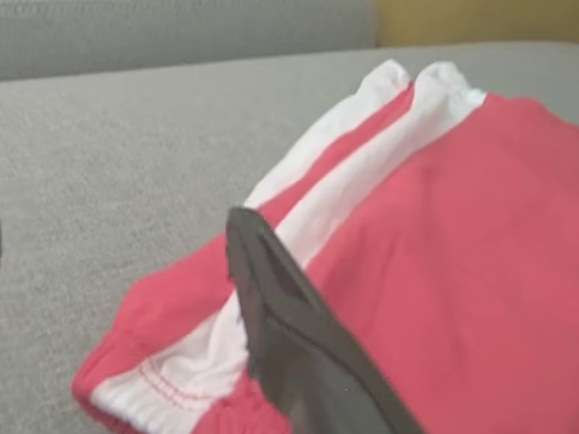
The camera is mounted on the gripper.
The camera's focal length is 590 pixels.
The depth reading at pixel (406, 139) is 27.2 centimetres.
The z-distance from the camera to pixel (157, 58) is 49.0 centimetres.
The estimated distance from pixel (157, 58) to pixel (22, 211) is 32.5 centimetres.
